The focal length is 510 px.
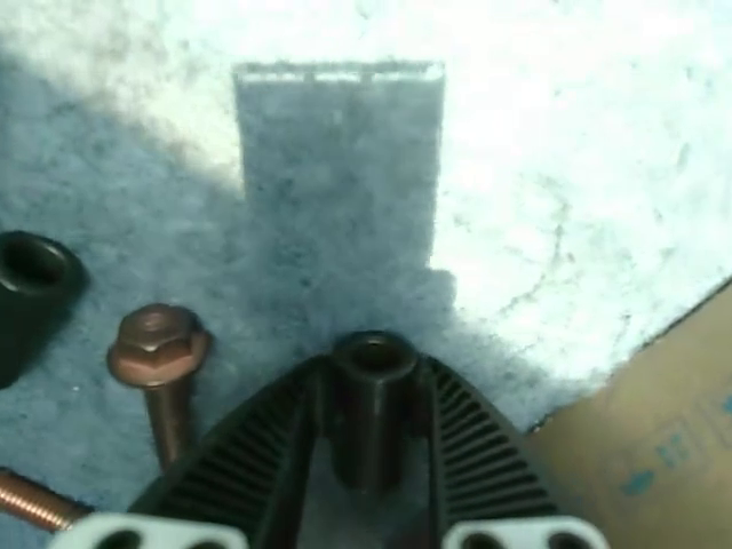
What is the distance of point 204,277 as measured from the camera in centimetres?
11.2

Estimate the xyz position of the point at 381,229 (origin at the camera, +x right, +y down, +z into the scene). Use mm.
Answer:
(0, -9, 105)

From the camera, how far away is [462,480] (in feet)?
0.283

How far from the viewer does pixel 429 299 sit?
0.113 metres

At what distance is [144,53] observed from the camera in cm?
9.2

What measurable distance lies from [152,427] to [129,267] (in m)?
0.040

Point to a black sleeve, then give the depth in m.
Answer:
(371, 403), 0.105 m

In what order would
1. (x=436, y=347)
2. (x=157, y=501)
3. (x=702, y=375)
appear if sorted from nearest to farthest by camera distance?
(x=157, y=501) → (x=702, y=375) → (x=436, y=347)

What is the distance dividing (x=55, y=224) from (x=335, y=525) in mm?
107

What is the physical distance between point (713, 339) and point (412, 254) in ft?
0.202

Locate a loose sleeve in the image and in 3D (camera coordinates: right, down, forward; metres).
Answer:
[33,286], at (-0.067, 0.002, 0.100)

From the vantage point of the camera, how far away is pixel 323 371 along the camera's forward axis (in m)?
0.111

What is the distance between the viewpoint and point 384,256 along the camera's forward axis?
10.8 centimetres

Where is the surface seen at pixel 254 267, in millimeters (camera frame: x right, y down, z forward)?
(-27, -2, 111)

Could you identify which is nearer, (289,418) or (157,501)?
(157,501)

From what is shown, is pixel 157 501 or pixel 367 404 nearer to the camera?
pixel 157 501

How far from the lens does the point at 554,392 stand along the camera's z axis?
0.123 metres

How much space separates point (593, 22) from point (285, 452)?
3.59 inches

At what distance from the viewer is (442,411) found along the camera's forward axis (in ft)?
0.334
